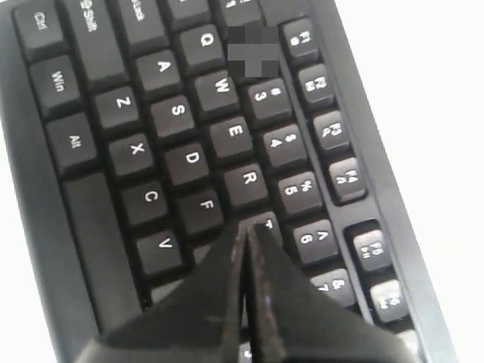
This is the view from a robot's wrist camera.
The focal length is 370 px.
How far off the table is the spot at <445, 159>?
Approximately 0.0 inches.

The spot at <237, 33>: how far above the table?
Approximately 0.7 inches.

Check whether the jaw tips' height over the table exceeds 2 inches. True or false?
False.

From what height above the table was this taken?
Approximately 6.3 inches.

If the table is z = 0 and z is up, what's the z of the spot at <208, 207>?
Approximately 0.7 inches.

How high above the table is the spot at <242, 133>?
Approximately 0.7 inches.

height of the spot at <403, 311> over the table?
Approximately 0.8 inches.

